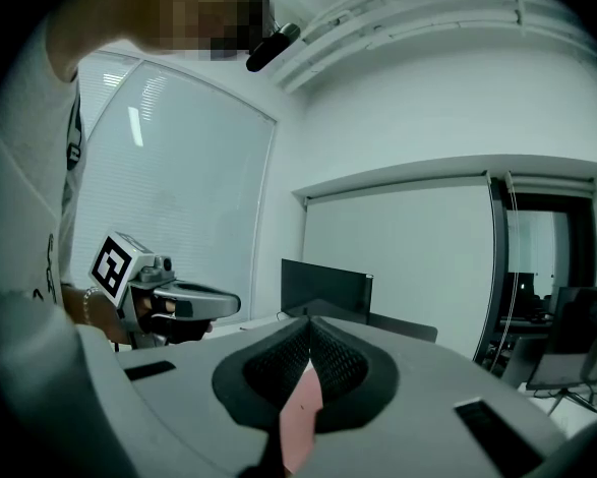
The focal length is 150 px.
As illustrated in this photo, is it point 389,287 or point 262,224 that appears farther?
point 262,224

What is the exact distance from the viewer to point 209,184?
92.7 cm

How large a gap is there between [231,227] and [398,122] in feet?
4.342

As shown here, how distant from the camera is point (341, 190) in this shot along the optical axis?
3.809 feet

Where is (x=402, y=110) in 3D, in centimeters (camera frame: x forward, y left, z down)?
(70.5, -66.6, -85.0)

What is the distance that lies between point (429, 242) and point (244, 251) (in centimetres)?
120.8

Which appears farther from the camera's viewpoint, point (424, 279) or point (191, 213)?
point (191, 213)

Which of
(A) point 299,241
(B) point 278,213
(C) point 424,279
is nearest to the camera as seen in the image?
(C) point 424,279

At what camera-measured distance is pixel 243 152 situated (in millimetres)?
1072

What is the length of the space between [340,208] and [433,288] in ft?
2.687

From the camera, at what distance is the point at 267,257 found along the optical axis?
1.232 m

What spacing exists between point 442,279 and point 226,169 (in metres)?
1.516

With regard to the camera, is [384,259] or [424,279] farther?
[384,259]

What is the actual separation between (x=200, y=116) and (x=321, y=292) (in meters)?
1.402

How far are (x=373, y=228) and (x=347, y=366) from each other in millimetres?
1003

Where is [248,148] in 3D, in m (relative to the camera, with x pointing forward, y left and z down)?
(1.094, 0.400, -0.710)

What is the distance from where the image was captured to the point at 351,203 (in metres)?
1.078

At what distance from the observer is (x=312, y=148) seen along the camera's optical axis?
4.094 feet

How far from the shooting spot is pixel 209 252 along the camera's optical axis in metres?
0.945

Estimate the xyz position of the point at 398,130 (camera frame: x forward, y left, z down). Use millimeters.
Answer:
(727, -608, -677)

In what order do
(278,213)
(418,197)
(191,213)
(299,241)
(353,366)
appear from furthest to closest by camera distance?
(299,241)
(278,213)
(191,213)
(418,197)
(353,366)

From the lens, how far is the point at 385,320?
60.3 centimetres

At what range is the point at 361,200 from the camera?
102.2cm
